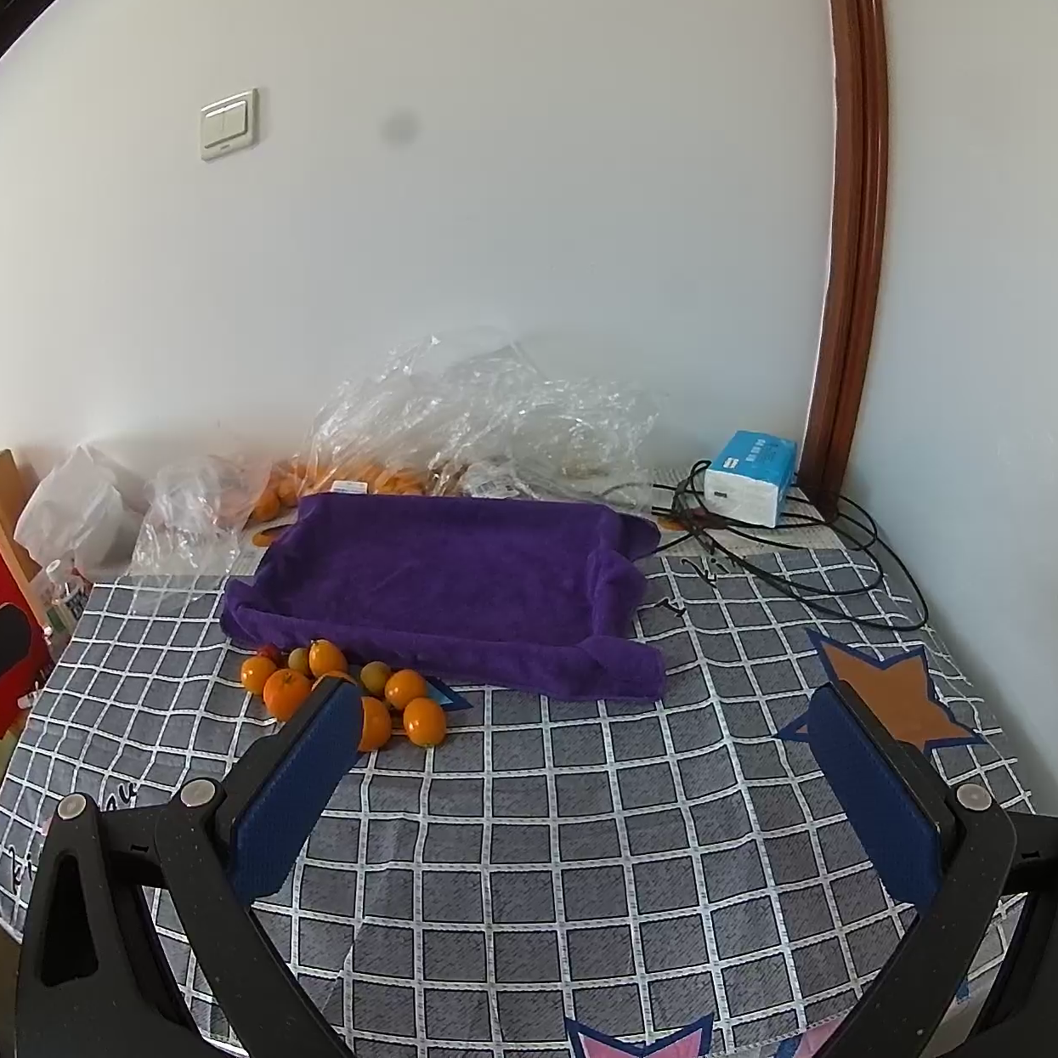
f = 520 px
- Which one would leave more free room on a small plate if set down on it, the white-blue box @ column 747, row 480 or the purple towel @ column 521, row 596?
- the white-blue box
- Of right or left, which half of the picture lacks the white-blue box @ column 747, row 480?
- left
